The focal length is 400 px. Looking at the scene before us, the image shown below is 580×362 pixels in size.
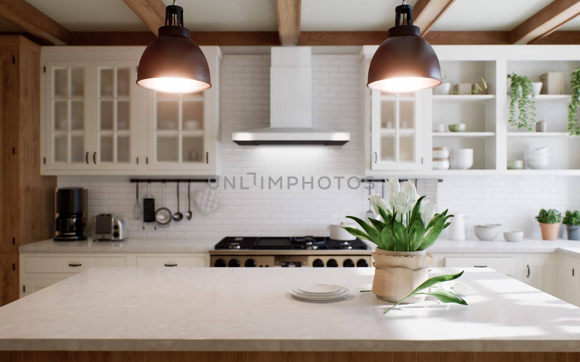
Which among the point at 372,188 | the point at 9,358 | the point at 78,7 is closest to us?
the point at 9,358

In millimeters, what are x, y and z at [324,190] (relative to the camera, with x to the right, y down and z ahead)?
(362, 97, 4180)

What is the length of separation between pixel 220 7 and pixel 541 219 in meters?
3.58

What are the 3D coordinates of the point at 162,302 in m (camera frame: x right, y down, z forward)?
(-0.54, 0.52, 1.71)

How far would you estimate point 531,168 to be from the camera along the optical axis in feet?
12.5

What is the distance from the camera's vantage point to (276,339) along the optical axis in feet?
4.29

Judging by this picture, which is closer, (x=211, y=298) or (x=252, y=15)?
(x=211, y=298)

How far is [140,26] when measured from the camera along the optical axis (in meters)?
3.77

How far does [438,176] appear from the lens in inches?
162

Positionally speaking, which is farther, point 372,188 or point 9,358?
point 372,188

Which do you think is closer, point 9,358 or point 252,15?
point 9,358

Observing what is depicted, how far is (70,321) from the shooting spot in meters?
1.47

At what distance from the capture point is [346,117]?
13.7 ft

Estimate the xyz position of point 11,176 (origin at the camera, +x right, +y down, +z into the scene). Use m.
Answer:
(-2.47, -0.04, 3.54)

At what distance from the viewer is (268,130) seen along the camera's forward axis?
3.68 m

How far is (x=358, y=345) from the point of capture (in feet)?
4.26

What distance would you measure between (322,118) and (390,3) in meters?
1.30

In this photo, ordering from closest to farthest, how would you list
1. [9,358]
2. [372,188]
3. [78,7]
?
1. [9,358]
2. [78,7]
3. [372,188]

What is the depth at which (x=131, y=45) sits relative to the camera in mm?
3875

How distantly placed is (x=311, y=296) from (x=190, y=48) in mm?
1225

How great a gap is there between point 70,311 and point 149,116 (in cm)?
255

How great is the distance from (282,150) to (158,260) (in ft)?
5.34

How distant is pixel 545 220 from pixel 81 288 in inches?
156
